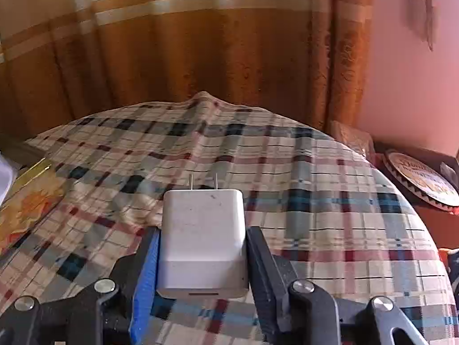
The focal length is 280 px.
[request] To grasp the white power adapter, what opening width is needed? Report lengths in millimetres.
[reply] 34 millimeters
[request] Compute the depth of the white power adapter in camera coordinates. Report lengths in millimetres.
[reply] 104 millimeters
